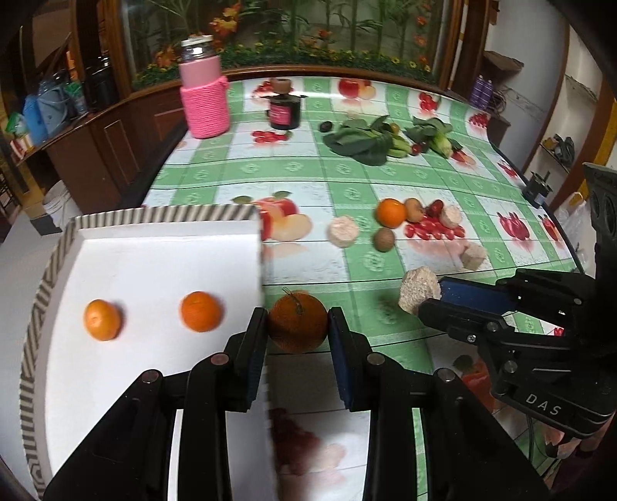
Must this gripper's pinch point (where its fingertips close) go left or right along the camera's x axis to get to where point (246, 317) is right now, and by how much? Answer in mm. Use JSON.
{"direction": "left", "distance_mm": 38}

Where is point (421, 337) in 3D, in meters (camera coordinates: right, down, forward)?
(0.104, 0.071, 0.171)

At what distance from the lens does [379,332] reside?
0.176 m

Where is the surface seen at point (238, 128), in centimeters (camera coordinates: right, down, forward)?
(-10.6, -22.7, 38.3)

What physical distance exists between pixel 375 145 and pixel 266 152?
0.526 feet

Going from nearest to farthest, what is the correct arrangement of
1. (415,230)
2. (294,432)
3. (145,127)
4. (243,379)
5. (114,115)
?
(243,379) → (294,432) → (415,230) → (114,115) → (145,127)

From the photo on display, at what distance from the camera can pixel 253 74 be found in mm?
860

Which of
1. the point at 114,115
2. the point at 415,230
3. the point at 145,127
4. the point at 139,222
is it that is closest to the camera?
the point at 139,222

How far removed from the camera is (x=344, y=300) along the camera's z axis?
0.193 meters

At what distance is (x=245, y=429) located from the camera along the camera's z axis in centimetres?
12.5

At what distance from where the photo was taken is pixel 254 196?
266 mm

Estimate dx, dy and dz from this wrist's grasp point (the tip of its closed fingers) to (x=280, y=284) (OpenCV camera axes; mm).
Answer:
(-13, -8, 70)

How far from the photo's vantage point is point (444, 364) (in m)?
0.154

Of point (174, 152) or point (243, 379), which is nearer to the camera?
point (243, 379)

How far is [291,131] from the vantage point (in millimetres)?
373

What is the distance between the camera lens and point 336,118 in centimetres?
42.2

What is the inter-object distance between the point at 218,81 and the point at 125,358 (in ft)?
1.263

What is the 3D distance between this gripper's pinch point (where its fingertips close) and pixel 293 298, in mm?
22

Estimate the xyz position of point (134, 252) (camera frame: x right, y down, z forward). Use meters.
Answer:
(-0.163, 0.000, 0.199)

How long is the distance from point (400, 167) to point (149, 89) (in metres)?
1.242

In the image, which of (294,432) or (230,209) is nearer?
(294,432)

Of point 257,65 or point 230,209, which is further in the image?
point 257,65

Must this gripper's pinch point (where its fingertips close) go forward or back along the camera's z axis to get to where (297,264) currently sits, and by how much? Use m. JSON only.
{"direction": "forward", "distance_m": 0.082}

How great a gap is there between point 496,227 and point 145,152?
1.552 meters

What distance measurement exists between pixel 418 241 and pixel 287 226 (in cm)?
14.2

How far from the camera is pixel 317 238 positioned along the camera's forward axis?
0.232m

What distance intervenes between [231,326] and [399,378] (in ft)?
0.443
